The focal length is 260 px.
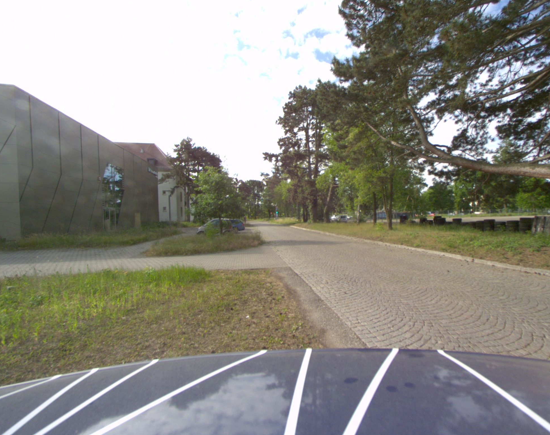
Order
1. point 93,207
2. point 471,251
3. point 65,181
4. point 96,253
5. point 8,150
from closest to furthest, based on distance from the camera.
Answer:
point 471,251 < point 96,253 < point 8,150 < point 65,181 < point 93,207

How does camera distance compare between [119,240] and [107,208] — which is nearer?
[119,240]

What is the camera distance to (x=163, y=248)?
11938 mm

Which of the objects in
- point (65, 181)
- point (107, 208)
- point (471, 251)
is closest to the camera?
point (471, 251)

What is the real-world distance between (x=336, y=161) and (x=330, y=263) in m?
9.00

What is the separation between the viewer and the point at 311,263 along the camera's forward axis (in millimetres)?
8749

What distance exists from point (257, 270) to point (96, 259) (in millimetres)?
7781

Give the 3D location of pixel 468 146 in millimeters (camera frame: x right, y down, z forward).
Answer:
(10753, -3927, 12827)

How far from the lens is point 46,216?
2107 centimetres

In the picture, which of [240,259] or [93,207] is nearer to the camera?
[240,259]

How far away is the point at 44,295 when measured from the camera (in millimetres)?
6024

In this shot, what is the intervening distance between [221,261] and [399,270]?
658 cm

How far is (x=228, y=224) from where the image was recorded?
738 inches

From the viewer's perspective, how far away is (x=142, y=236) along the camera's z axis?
716 inches

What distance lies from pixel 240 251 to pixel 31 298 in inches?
310

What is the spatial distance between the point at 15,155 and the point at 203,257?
53.1ft

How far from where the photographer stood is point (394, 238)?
1312 centimetres

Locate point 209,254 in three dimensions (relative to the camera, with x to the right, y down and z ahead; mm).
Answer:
(-2799, 1659, 11912)

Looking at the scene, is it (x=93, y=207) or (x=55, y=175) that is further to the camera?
(x=93, y=207)

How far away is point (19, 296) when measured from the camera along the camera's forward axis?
613 centimetres

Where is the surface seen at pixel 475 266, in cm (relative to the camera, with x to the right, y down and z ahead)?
(620, 151, 708)

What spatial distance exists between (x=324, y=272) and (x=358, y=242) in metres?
8.58

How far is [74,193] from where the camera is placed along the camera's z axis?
24.3 meters
